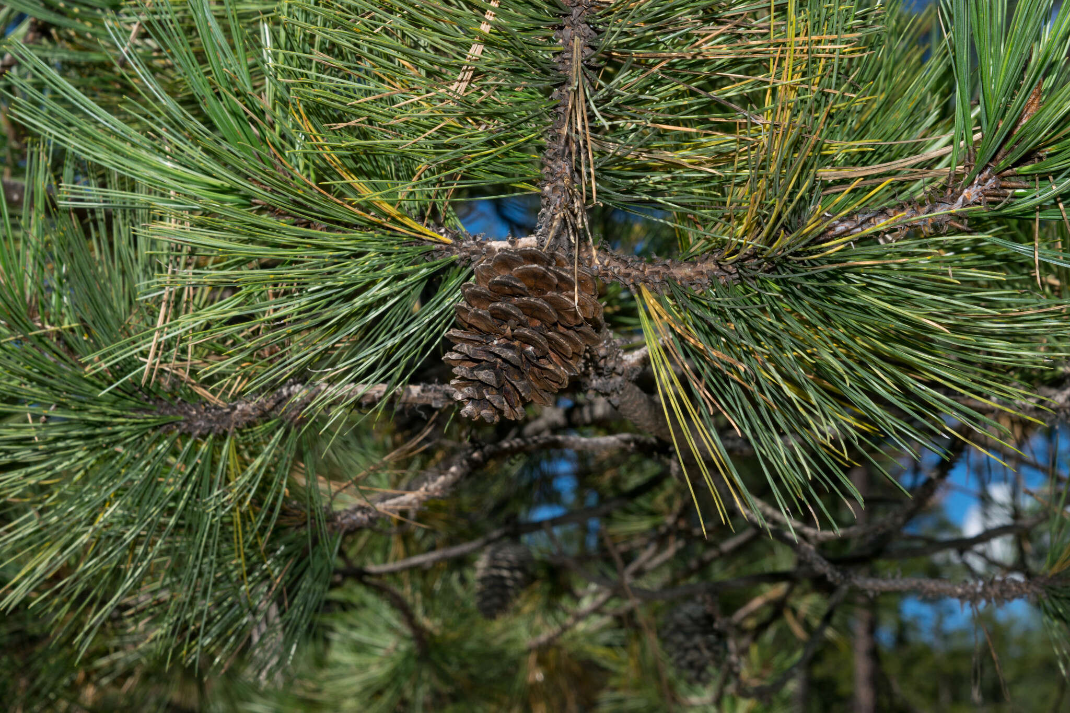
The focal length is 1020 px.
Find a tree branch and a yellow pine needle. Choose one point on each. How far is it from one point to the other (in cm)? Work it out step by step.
Tree branch: at (469, 465), depth ≈ 70.8 cm
Yellow pine needle: at (676, 403), depth ≈ 52.7 cm
Offset in the image plane ≈ 12.9 cm
Depth offset = 70.8 - 52.7 = 18.1 cm
Total distance = √(offset in the image plane² + depth offset²) = √(12.9² + 18.1²) = 22.2 cm
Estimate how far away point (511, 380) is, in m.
0.472
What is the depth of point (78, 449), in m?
0.596
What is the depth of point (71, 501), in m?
0.596
